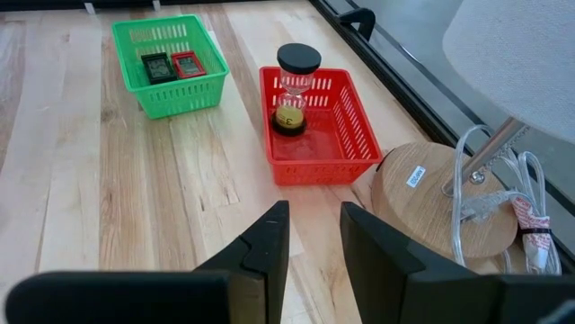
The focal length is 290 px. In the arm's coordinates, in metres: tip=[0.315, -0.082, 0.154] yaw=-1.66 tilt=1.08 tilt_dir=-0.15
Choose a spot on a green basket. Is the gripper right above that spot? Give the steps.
Green basket: pixel (171, 35)
Going straight down, the gripper lands at: (277, 321)
Error right in the image ≈ -0.171 m
Error up in the image ≈ 0.357 m
Image right, in the arm's axes = (cos(yaw), sin(yaw)) = (cos(-1.66), sin(-1.66)) = (-0.089, -0.996)
Image up, in the arm's axes = (-sin(yaw), cos(yaw)) = (0.996, -0.089)
Move = error right × image right + error up × image up = -0.171 × (-0.089, -0.996) + 0.357 × (0.996, -0.089) = (0.371, 0.139) m
New position = tip + move = (0.315, -0.082) + (0.371, 0.139) = (0.686, 0.057) m
Length of the move = √(0.371² + 0.139²) = 0.396 m
Lined up (within 0.02 m)? 0.396 ≥ 0.02, so no
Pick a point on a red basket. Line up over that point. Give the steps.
Red basket: pixel (340, 142)
Going straight down, the gripper lands at: (277, 321)
Error right in the image ≈ 0.072 m
Error up in the image ≈ 0.204 m
Image right, in the arm's axes = (cos(yaw), sin(yaw)) = (cos(-1.66), sin(-1.66)) = (-0.089, -0.996)
Image up, in the arm's axes = (-sin(yaw), cos(yaw)) = (0.996, -0.089)
Move = error right × image right + error up × image up = 0.072 × (-0.089, -0.996) + 0.204 × (0.996, -0.089) = (0.197, -0.090) m
New position = tip + move = (0.315, -0.082) + (0.197, -0.090) = (0.512, -0.172) m
Length of the move = √(0.197² + (-0.090)²) = 0.217 m
Already lined up (within 0.02 m)? 0.217 ≥ 0.02, so no
